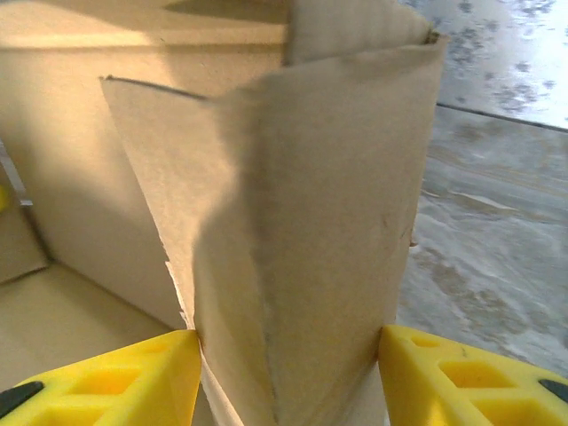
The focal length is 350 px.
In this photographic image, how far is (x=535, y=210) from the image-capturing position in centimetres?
36.2

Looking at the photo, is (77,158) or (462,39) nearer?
(77,158)

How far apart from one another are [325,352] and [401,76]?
2.30 inches

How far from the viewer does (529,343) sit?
319 mm

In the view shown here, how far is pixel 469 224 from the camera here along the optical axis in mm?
382

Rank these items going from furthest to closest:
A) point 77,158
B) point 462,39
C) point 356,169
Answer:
point 462,39
point 77,158
point 356,169

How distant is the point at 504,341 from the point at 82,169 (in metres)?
0.377

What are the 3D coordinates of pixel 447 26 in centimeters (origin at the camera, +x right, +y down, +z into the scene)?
(16.7, -19.3, 35.3)

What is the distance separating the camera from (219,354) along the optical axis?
0.274ft

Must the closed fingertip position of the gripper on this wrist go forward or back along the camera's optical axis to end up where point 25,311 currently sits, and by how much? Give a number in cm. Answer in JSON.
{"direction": "forward", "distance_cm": 14.4}

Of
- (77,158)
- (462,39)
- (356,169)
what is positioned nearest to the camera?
(356,169)

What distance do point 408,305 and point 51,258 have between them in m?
0.342

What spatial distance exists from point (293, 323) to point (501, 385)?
41 millimetres

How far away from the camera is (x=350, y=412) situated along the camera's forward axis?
0.096 meters

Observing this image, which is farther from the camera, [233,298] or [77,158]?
[77,158]

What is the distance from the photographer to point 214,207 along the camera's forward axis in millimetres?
60

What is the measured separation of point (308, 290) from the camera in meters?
0.064

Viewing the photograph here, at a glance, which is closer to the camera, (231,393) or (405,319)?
(231,393)

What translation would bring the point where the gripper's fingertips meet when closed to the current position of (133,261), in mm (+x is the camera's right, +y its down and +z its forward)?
(-89, -8, 107)

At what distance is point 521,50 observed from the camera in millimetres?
333

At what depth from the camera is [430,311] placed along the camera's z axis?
1.192 feet

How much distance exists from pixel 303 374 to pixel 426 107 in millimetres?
63

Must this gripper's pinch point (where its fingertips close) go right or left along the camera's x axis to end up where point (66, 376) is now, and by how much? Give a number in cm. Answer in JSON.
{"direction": "left", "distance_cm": 4.4}

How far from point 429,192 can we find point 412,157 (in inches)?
14.50

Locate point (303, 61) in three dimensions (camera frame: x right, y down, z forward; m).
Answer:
(0.003, -0.022, 0.051)

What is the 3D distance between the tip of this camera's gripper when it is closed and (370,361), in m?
0.023

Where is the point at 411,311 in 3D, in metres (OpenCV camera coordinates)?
(0.135, 0.105, 0.371)
